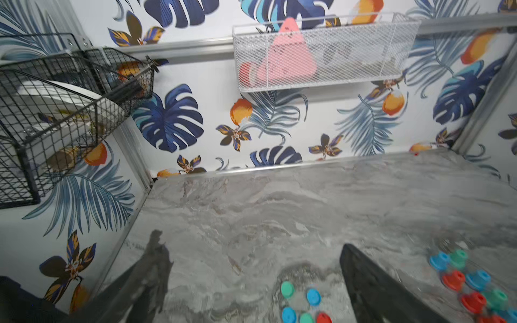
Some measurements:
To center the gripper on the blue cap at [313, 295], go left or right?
Right.
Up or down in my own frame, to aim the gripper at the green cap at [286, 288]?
Down.
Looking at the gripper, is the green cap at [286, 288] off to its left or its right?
Right.
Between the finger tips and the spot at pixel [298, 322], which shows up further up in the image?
The finger tips.
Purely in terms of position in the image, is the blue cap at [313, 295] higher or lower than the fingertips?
Lower.
